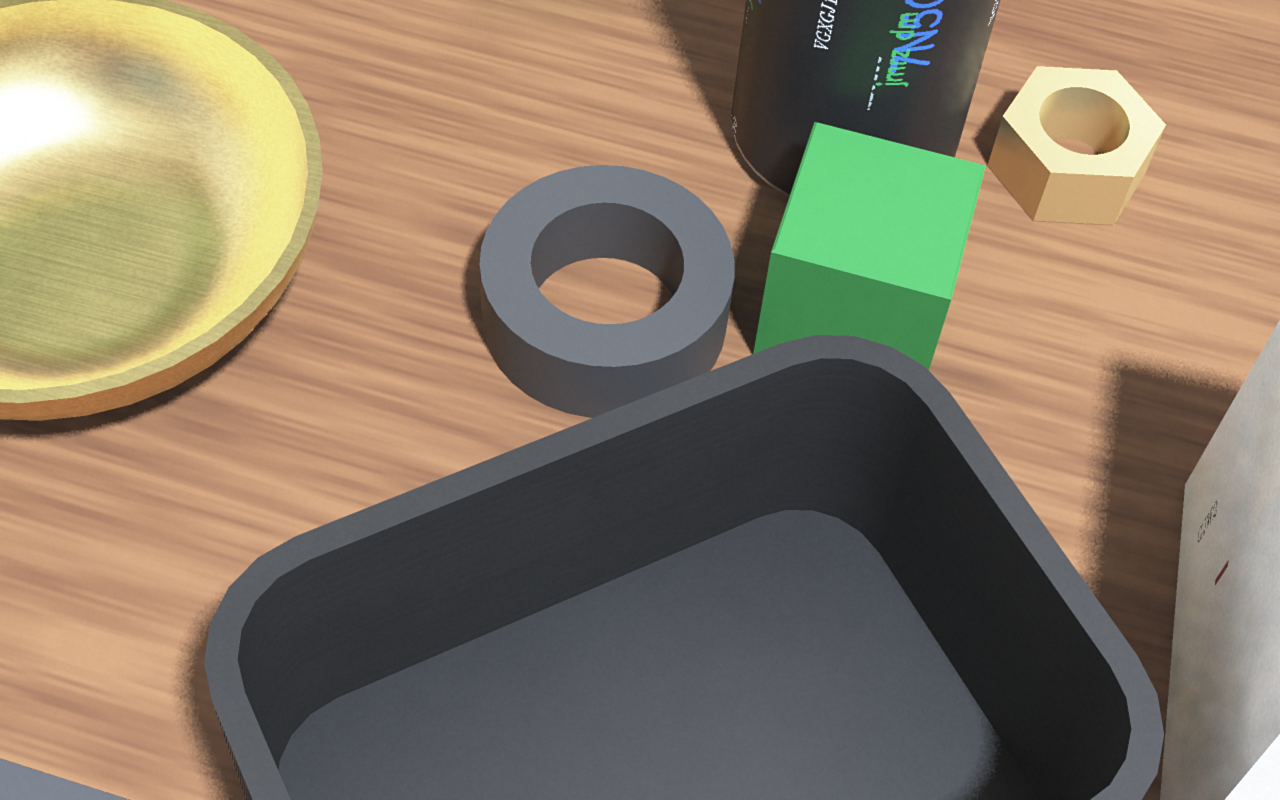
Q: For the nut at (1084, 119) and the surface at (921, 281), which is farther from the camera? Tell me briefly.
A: Probably the nut at (1084, 119).
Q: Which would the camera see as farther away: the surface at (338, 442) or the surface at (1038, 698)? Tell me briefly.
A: The surface at (338, 442) is further.
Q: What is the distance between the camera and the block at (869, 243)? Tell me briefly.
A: About 36.6 cm.
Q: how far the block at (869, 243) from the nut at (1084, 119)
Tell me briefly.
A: I'd say 9.1 cm.
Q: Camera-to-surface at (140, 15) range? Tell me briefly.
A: 40.2 cm or so.
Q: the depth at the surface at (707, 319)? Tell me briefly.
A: Depth: 37.5 cm.
